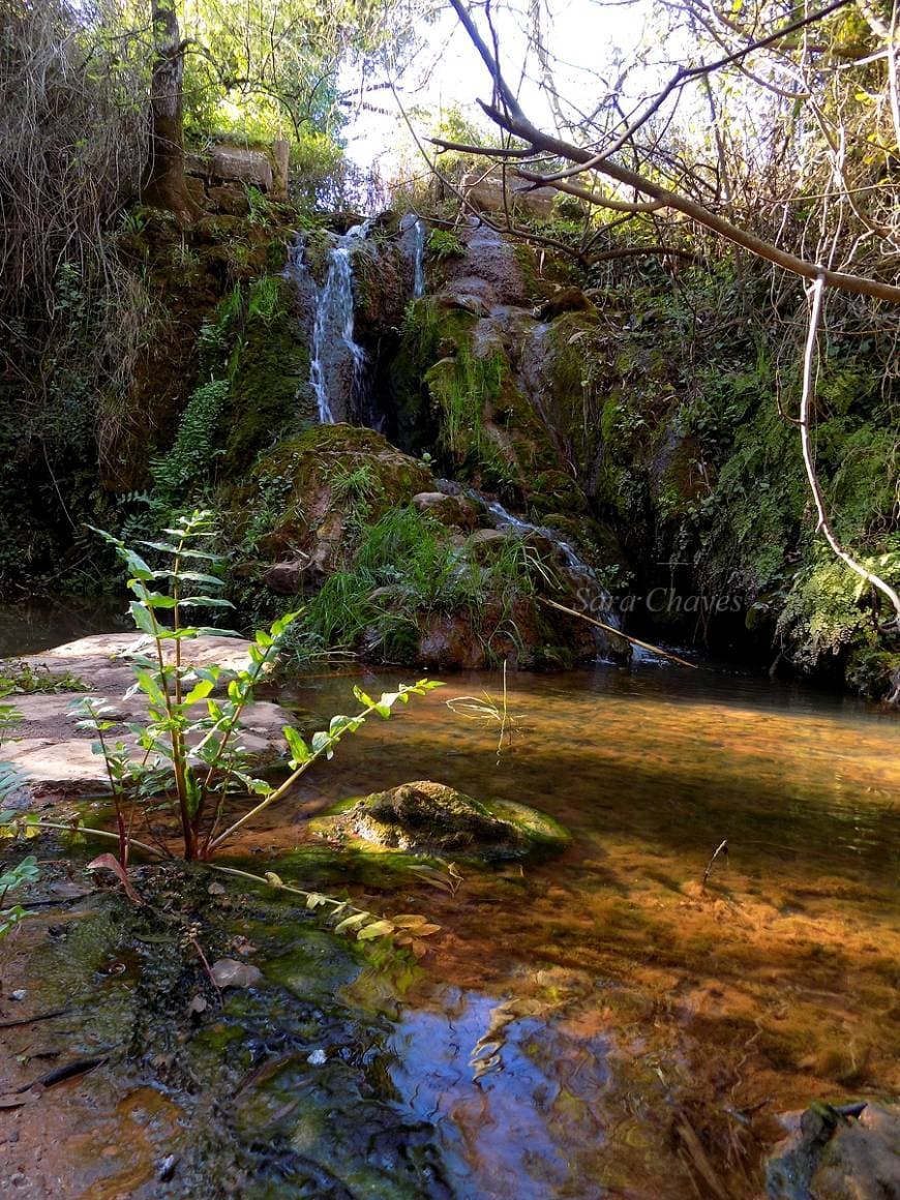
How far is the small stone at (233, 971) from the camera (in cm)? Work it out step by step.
Edge pixels: (209, 973), (261, 972)
True span ~ 8.6 cm
Span in the image = sqrt((261 - 209)**2 + (973 - 972)**2) = 52 px
Focal length ~ 730 px
Distance = focal length * true span / span in the image = 730 * 8.6 / 52 = 120.7 cm
